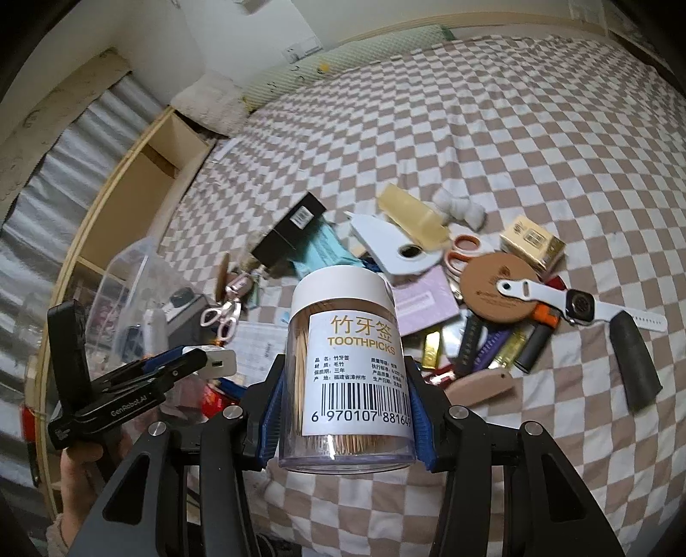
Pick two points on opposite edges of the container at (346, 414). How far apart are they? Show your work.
Physical size ≈ 4.5 cm
Edge pixels: (285, 369), (404, 369)
Apparent size = 404 - 285 = 119 px
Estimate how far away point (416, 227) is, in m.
0.30
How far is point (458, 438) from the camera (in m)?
0.07
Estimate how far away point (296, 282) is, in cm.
41.8
